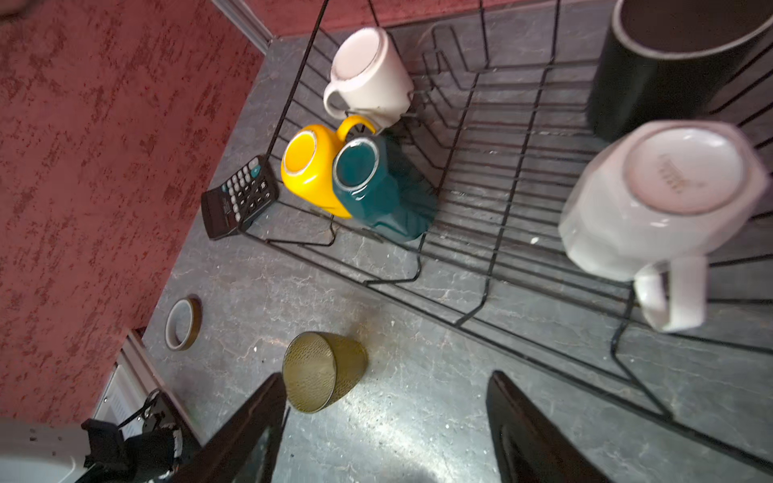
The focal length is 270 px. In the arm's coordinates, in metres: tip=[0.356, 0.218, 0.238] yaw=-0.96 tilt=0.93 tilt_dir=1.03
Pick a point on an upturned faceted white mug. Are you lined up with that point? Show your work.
Upturned faceted white mug: pixel (644, 200)
Spot straight below the gripper: (483, 356)
Offset right in the image ≈ 0.113 m
Offset up in the image ≈ 0.078 m
Image right, in the arm's axes = (cos(yaw), sin(yaw)) = (cos(-0.96), sin(-0.96)) = (0.574, -0.819)
Image up, in the arm's axes = (-sin(yaw), cos(yaw)) = (0.819, 0.574)
Move = offset right × image right + offset up × image up = 0.113 × (0.574, -0.819) + 0.078 × (0.819, 0.574) = (0.129, -0.048) m
Goal = tip + move = (0.356, 0.218) + (0.129, -0.048) = (0.485, 0.170) m
Length of the move = √(0.129² + (-0.048)²) = 0.138 m
Lined up (within 0.02 m)? 0.138 ≥ 0.02, so no
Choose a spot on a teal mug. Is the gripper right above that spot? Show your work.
Teal mug: pixel (381, 188)
Spot straight below the gripper: (483, 356)
Offset right in the image ≈ -0.045 m
Offset up in the image ≈ 0.129 m
Image right, in the arm's axes = (cos(yaw), sin(yaw)) = (cos(-0.96), sin(-0.96)) = (0.574, -0.819)
Image up, in the arm's axes = (-sin(yaw), cos(yaw)) = (0.819, 0.574)
Move = offset right × image right + offset up × image up = -0.045 × (0.574, -0.819) + 0.129 × (0.819, 0.574) = (0.080, 0.111) m
Goal = tip + move = (0.356, 0.218) + (0.080, 0.111) = (0.436, 0.329) m
Length of the move = √(0.080² + 0.111²) = 0.137 m
Lined up (within 0.02 m)? 0.137 ≥ 0.02, so no
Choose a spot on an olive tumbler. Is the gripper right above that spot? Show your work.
Olive tumbler: pixel (322, 370)
Spot straight below the gripper: (483, 356)
Offset right in the image ≈ -0.143 m
Offset up in the image ≈ -0.011 m
Image right, in the arm's axes = (cos(yaw), sin(yaw)) = (cos(-0.96), sin(-0.96)) = (0.574, -0.819)
Image up, in the arm's axes = (-sin(yaw), cos(yaw)) = (0.819, 0.574)
Move = offset right × image right + offset up × image up = -0.143 × (0.574, -0.819) + (-0.011) × (0.819, 0.574) = (-0.091, 0.111) m
Goal = tip + move = (0.356, 0.218) + (-0.091, 0.111) = (0.265, 0.329) m
Length of the move = √((-0.091)² + 0.111²) = 0.144 m
Lined up (within 0.02 m)? 0.144 ≥ 0.02, so no
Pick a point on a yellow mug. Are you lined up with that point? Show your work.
Yellow mug: pixel (311, 167)
Spot straight below the gripper: (483, 356)
Offset right in the image ≈ -0.130 m
Offset up in the image ≈ 0.177 m
Image right, in the arm's axes = (cos(yaw), sin(yaw)) = (cos(-0.96), sin(-0.96)) = (0.574, -0.819)
Image up, in the arm's axes = (-sin(yaw), cos(yaw)) = (0.819, 0.574)
Move = offset right × image right + offset up × image up = -0.130 × (0.574, -0.819) + 0.177 × (0.819, 0.574) = (0.070, 0.208) m
Goal = tip + move = (0.356, 0.218) + (0.070, 0.208) = (0.426, 0.426) m
Length of the move = √(0.070² + 0.208²) = 0.219 m
Lined up (within 0.02 m)? 0.219 ≥ 0.02, so no
